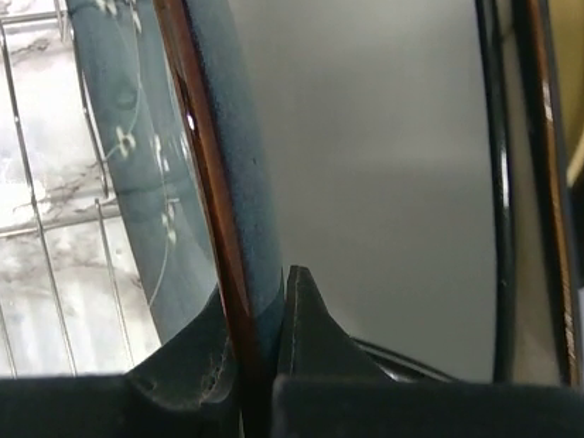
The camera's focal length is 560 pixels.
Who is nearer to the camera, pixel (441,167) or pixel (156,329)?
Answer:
pixel (441,167)
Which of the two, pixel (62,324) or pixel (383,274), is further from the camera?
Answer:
pixel (62,324)
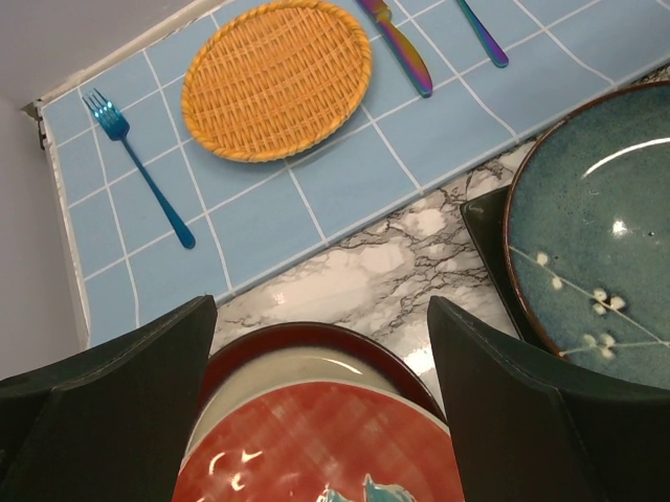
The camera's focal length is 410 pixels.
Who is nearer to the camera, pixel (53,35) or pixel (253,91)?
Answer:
pixel (253,91)
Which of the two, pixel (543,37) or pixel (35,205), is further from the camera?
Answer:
pixel (35,205)
